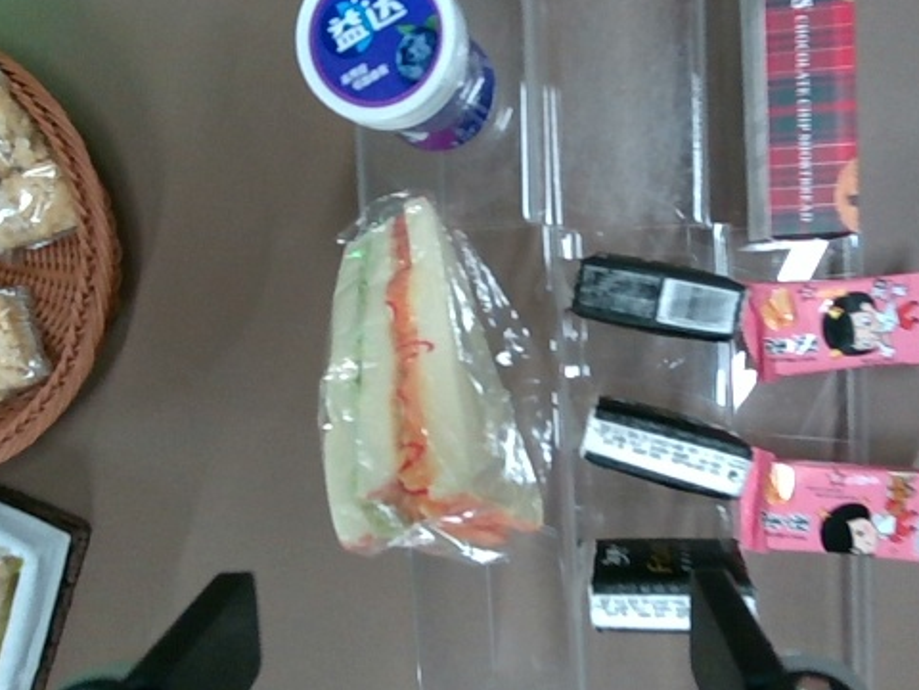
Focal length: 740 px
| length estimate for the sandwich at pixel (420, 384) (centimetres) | 14 |
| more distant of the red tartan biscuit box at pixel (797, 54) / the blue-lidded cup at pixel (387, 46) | red tartan biscuit box |
